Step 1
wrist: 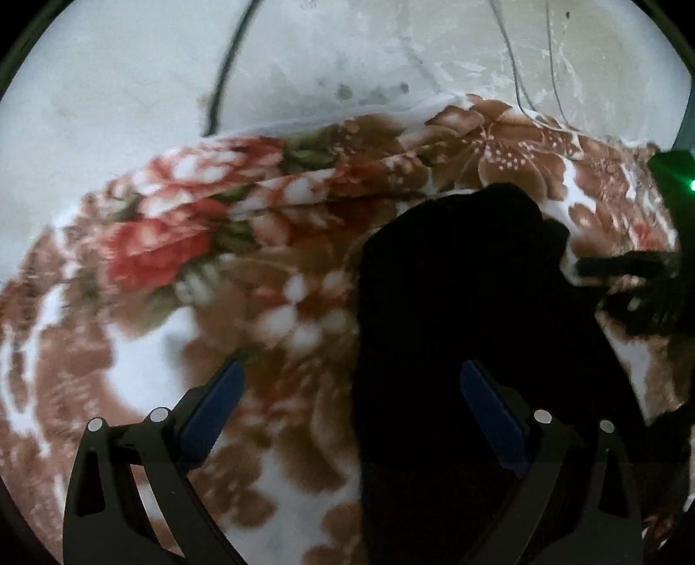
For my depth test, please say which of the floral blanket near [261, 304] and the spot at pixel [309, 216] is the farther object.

spot at pixel [309, 216]

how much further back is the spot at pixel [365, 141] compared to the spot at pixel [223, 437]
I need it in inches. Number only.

3.4

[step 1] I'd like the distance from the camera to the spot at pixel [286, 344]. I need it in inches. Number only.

6.1

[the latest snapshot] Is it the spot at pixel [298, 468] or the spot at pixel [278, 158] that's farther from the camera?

spot at pixel [278, 158]

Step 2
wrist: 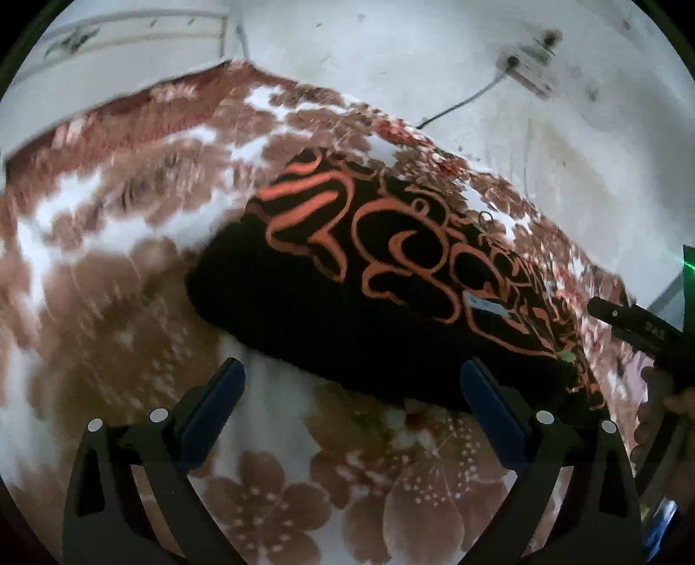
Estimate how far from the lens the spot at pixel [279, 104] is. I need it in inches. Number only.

20.5

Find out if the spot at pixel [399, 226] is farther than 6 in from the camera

Yes

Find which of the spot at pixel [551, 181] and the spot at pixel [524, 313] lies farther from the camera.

spot at pixel [551, 181]

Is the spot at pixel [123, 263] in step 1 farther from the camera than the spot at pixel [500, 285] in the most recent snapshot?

No

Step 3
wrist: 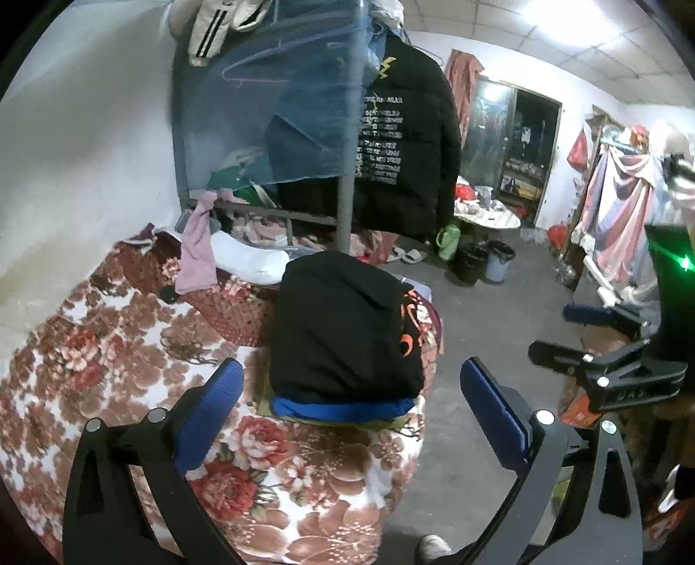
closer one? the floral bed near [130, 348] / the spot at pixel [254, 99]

floral bed near [130, 348]

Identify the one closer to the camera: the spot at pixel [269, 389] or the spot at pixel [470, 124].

spot at pixel [269, 389]

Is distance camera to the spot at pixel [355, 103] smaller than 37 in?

Yes

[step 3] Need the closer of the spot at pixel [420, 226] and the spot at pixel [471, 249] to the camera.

spot at pixel [420, 226]

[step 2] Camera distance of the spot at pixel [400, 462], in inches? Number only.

6.4

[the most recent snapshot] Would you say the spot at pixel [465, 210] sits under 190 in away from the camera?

Yes

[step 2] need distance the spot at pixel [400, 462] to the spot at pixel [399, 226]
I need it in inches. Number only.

8.7

